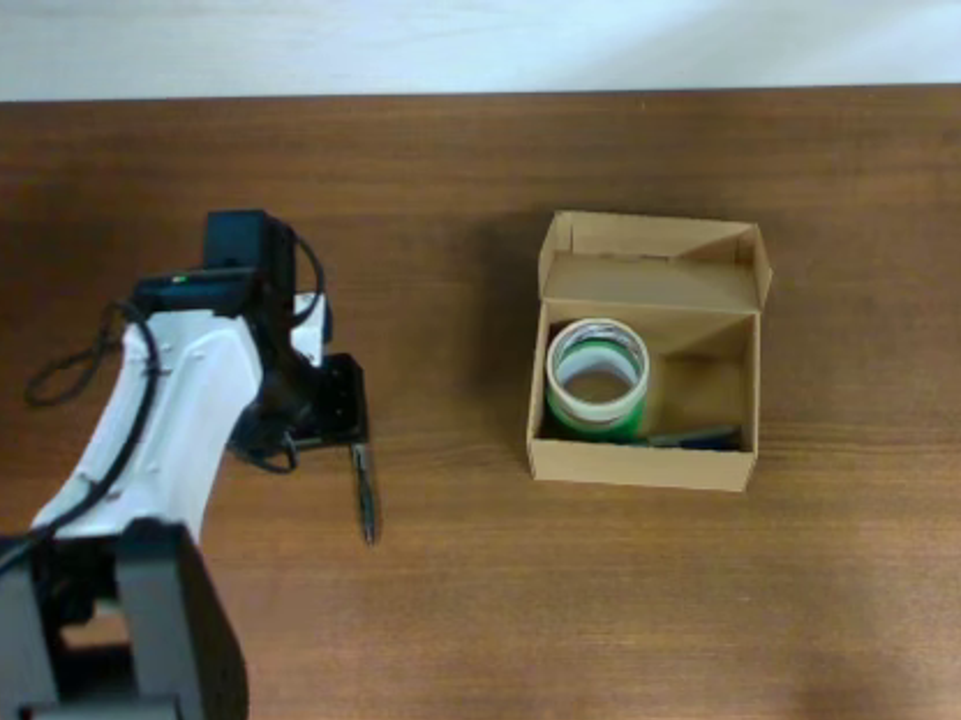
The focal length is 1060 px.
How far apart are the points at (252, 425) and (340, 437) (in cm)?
6.4
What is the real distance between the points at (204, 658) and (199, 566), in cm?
4.1
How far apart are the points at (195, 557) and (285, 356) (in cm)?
22.6
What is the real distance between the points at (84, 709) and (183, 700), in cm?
4.7
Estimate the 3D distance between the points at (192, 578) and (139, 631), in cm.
3.0
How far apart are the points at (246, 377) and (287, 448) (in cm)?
19.5
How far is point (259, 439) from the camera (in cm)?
78.4
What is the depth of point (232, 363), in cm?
59.1
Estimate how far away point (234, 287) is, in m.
0.618
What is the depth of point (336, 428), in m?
0.785
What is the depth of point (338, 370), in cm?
80.0
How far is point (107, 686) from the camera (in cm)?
47.3
